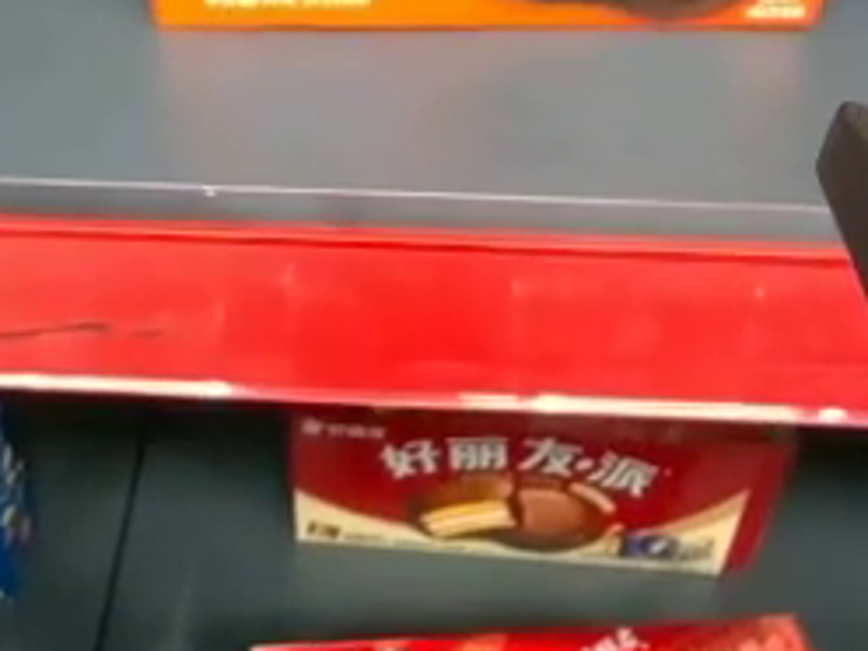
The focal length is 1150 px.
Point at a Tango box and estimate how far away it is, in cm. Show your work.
Pixel: (498, 484)
Edges: (292, 473), (774, 503)
Apparent size = sqrt((774 - 292)**2 + (503 - 473)**2) = 483 px
Real size ~ 26.1 cm
Depth = focal length * real size / apparent size = 1150 * 26.1 / 483 = 62.1 cm
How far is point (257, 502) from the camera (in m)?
0.683
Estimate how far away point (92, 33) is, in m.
0.317
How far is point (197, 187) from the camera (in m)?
0.261
